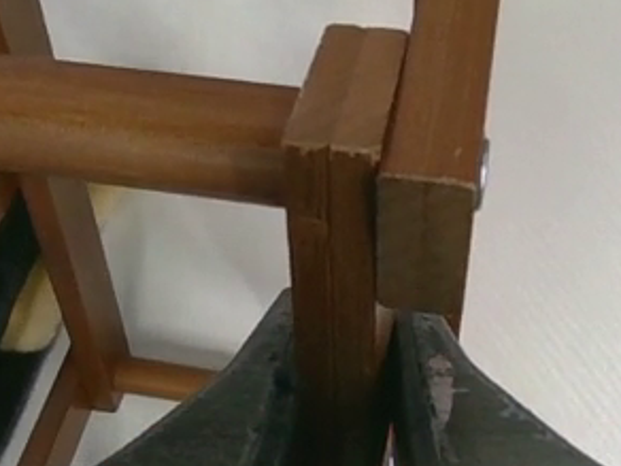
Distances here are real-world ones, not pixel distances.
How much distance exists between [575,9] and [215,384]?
24.3 centimetres

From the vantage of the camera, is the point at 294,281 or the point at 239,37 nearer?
the point at 294,281

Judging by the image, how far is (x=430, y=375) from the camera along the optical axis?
0.102 m

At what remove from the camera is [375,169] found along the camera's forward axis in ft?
0.271

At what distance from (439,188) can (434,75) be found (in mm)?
14

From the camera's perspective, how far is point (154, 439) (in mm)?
89

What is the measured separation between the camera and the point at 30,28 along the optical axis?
21.9 cm

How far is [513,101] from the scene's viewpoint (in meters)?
0.309

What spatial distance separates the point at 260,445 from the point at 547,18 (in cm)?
25.4

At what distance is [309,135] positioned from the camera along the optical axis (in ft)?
0.274

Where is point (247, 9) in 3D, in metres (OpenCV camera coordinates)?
(-0.022, -0.079, 0.325)

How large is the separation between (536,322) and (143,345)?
13.9cm

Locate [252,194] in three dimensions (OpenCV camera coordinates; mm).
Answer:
(-6, -4, 92)

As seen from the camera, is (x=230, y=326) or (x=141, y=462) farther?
(x=230, y=326)

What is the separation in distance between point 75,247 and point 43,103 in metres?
0.184

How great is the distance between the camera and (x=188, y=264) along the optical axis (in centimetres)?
33.2

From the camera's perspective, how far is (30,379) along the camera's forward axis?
334 millimetres

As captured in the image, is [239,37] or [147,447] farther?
[239,37]

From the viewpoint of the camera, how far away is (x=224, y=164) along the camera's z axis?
9.0 centimetres

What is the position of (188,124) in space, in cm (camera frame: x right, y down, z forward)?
(-1.2, -1.1, 9.1)

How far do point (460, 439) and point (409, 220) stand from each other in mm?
21
